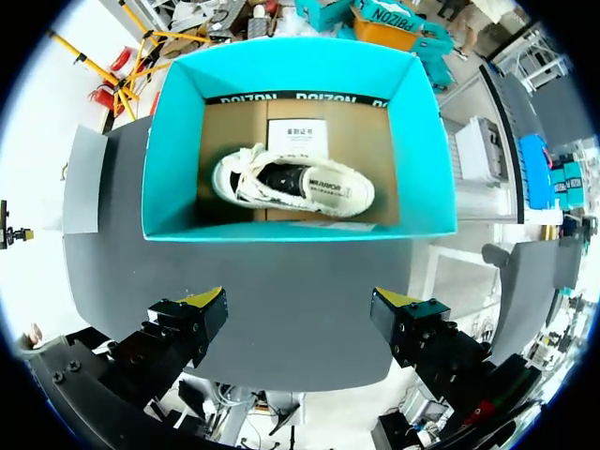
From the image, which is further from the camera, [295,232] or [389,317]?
[295,232]

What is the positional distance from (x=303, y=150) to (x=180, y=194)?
230 mm

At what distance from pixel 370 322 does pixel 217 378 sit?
0.40 m

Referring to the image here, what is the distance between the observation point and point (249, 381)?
1.155 feet

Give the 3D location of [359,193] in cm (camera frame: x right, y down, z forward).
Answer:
(9.4, -4.8, 31.0)

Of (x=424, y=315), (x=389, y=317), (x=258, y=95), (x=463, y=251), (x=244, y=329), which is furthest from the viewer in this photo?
(x=463, y=251)

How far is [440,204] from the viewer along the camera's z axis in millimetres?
225

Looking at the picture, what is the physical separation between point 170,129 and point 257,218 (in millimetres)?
217

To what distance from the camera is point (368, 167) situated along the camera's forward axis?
1.133 feet

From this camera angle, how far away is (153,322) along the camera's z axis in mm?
66

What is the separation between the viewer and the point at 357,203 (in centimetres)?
30.7

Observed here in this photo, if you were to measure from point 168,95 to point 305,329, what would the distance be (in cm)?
48.1

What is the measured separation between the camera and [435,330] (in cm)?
6.0

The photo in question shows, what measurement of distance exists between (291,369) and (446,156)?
1.611 feet

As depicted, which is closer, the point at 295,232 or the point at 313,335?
the point at 295,232

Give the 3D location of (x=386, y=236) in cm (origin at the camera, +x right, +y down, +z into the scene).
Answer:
(9.1, 1.4, 19.7)

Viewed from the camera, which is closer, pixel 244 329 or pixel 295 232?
pixel 295 232

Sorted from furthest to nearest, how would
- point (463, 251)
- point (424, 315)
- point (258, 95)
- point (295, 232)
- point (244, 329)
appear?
point (463, 251) → point (244, 329) → point (258, 95) → point (295, 232) → point (424, 315)

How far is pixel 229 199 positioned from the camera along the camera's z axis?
0.30 metres

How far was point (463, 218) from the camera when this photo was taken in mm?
685

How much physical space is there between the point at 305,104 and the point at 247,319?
0.44 m

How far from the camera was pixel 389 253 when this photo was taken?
35.1 centimetres

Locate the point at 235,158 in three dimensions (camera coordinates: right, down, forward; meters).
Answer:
(-0.098, -0.096, 0.276)
